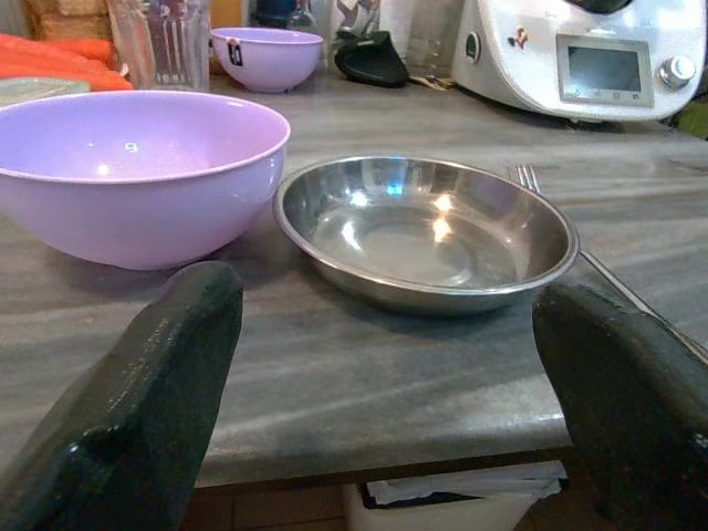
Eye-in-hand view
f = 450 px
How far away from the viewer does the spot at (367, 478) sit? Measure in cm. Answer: 16.2 cm
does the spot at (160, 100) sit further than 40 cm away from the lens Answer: no
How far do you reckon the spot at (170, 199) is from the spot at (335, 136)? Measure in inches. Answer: 11.4 in
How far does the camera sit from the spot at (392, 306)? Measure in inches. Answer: 7.9 in
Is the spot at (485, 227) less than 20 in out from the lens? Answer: yes
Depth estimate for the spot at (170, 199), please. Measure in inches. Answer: 6.7 in
